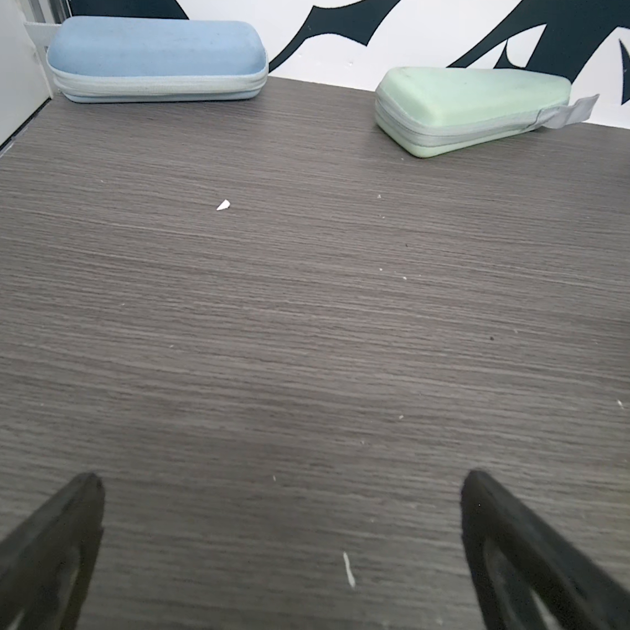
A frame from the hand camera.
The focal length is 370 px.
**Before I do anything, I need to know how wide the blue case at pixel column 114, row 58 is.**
roughly 73 mm

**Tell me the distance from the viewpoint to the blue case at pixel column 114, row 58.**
Approximately 315 mm.

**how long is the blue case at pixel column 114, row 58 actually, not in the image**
Probably 190 mm.

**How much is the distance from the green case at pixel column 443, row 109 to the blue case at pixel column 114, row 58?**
The distance is about 273 mm.

